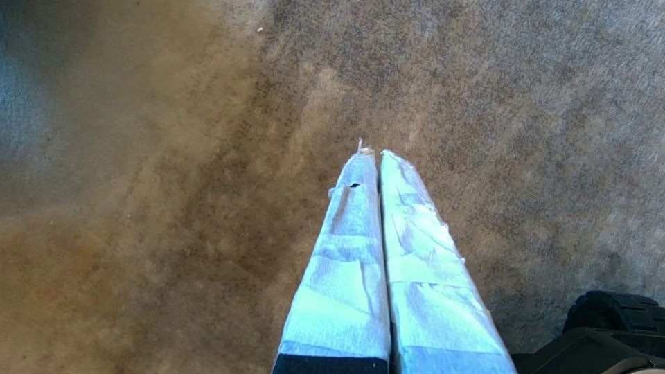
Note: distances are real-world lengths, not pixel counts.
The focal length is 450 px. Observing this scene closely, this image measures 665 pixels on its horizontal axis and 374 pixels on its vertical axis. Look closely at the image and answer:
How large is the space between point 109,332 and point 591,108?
2.182 ft

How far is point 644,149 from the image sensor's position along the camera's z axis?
55.2 centimetres

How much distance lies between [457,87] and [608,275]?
0.306 m

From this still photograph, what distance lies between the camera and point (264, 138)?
1.799 ft

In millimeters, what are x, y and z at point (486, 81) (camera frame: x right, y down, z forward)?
(189, -129, 545)

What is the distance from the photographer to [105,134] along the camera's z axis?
54.7 centimetres

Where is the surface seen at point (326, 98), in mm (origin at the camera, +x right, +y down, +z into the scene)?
(-7, -108, 546)

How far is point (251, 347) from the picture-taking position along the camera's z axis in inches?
22.23

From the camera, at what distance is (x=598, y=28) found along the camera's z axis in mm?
542

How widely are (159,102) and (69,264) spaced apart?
0.234 meters

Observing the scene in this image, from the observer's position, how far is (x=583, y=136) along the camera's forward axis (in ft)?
1.804

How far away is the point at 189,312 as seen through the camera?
561 millimetres

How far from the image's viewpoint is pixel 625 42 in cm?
54.3

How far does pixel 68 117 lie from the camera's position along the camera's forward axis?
546mm

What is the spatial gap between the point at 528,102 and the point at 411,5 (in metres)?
0.185

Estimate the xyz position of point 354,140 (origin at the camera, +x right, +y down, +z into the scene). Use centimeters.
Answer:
(2.7, -5.6, 54.8)

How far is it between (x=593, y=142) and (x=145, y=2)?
575mm

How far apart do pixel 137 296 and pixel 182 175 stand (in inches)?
6.43
